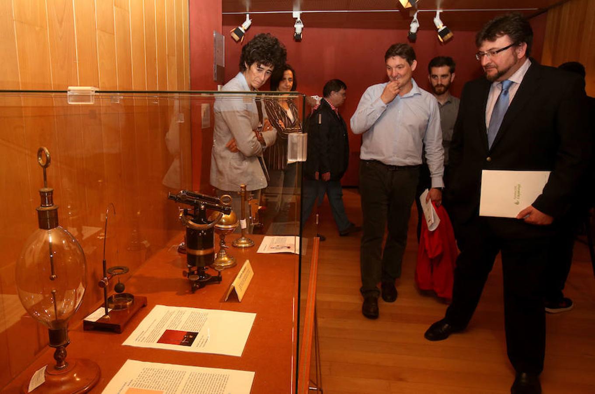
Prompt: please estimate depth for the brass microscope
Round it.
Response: ~6 ft.

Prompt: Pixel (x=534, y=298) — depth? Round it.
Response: ~8 ft.

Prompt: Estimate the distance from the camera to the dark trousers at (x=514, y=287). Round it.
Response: ~8 ft.

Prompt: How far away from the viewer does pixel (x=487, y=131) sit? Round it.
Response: ~8 ft.

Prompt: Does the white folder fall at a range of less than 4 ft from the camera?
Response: No.

